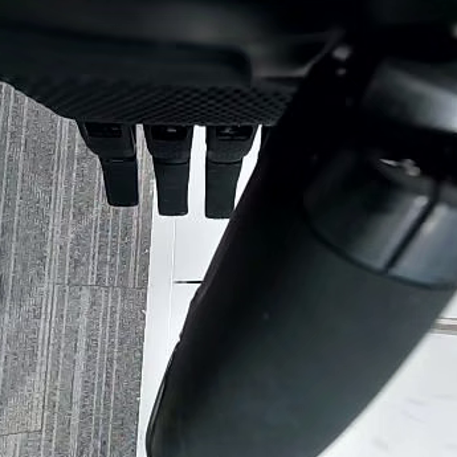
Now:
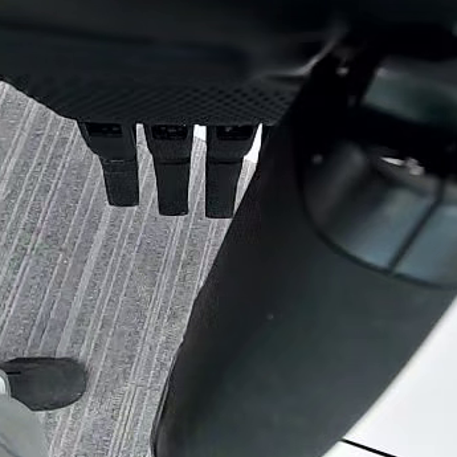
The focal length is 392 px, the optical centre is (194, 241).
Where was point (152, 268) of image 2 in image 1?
[46, 167]
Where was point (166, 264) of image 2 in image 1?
[60, 162]
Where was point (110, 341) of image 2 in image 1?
[16, 246]
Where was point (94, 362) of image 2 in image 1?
[3, 269]
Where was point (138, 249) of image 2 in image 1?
[25, 150]
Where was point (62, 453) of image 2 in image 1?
out of view
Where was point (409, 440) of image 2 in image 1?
hidden
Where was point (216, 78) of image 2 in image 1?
on the gripper
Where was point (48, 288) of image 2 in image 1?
out of view
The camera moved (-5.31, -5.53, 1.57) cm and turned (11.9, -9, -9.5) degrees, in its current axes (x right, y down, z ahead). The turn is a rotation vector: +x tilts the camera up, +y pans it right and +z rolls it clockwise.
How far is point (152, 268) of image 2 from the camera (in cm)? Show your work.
Same point in image 1: (46, 167)
Lens distortion: small
Corrected for the turn = (46, 167) rotated by (-11.9, 9, 9.5) degrees = (122, 234)
Shift in y = 234 - 268 = -34 px
Pixels from centre = 234 - 241 = -7 px
Depth = (focal length * move down - pixels from centre * move ahead) / shift = (392 * (-5.53) - (-7) * 1.57) / (-34) = (-2167.76 - (-10.99)) / (-34) = -2156.77 / (-34) = 63.4 cm
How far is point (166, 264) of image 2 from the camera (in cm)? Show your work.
Same point in image 1: (60, 162)
Lens distortion: small
Corrected for the turn = (60, 162) rotated by (-11.9, 9, 9.5) degrees = (135, 231)
Shift in y = 231 - 264 = -33 px
Pixels from centre = 231 - 241 = -10 px
Depth = (focal length * move down - pixels from centre * move ahead) / shift = (392 * (-5.53) - (-10) * 1.57) / (-33) = (-2167.76 - (-15.7)) / (-33) = -2152.06 / (-33) = 65.2 cm
